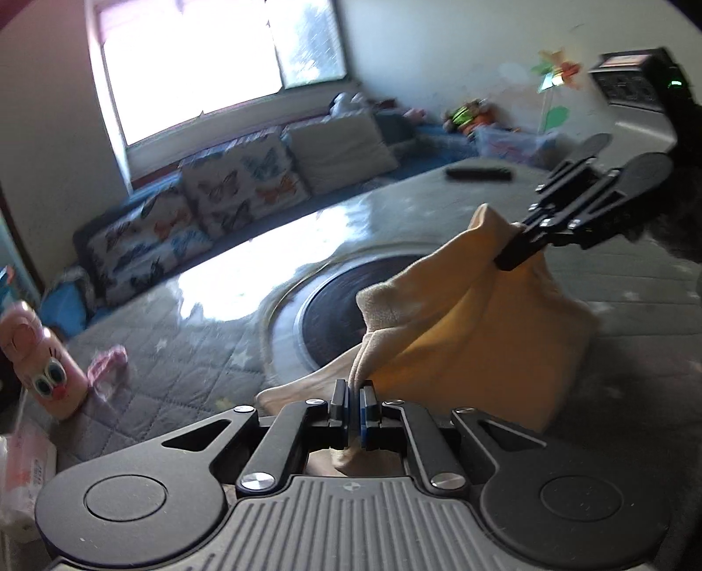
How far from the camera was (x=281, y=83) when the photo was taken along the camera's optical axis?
226.6 centimetres

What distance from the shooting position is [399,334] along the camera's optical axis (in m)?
0.160

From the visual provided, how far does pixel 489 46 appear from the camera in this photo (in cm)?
136.1

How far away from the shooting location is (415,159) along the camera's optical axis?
2.042 meters

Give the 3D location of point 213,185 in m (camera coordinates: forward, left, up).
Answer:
(1.529, 0.745, 0.649)

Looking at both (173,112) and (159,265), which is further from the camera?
(173,112)

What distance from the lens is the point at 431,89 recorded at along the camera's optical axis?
1952 millimetres

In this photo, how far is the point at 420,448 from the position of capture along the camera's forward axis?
0.075 m

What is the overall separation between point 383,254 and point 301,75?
2787 millimetres

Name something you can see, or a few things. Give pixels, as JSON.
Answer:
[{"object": "cloth", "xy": [474, 334]}]

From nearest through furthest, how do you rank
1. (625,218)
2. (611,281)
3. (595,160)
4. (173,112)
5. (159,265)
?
(625,218)
(595,160)
(611,281)
(159,265)
(173,112)

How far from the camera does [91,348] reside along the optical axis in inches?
15.39

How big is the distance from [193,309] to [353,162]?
5.533ft

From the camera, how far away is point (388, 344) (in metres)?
0.157

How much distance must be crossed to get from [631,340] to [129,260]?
176.3 centimetres

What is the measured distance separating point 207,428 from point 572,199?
0.263m

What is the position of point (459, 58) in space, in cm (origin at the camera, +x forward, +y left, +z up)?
(159.7, -69.2, 163.6)
